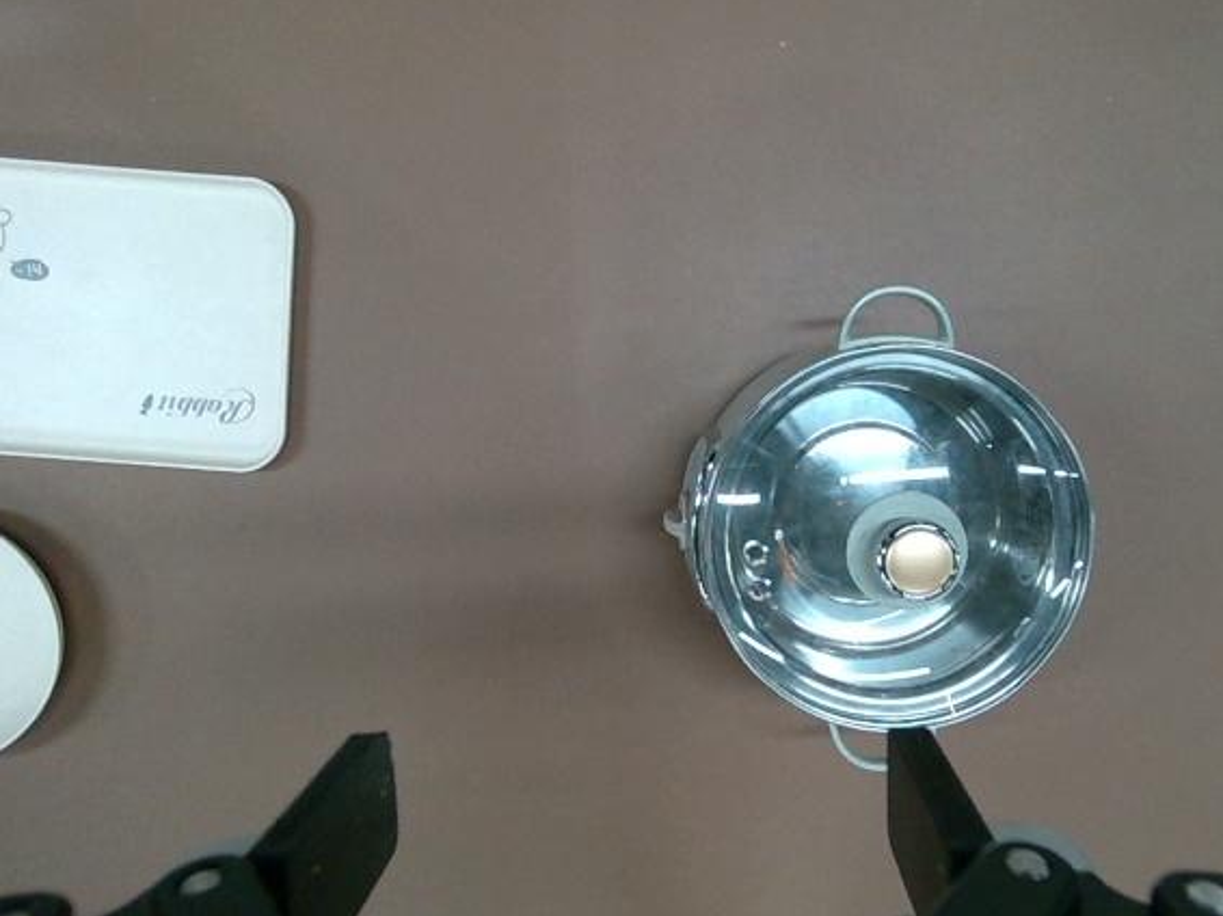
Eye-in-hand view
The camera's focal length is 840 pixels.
the pot how wide
Answer in a sentence. That'd be about 25.8 cm.
Give me the depth of the pot. Answer in a sentence. It's roughly 46.8 cm from the lens.
How far away does the white lid at <31, 625> sit from the point where this was shot? Tell me briefly. Close to 62.6 cm.
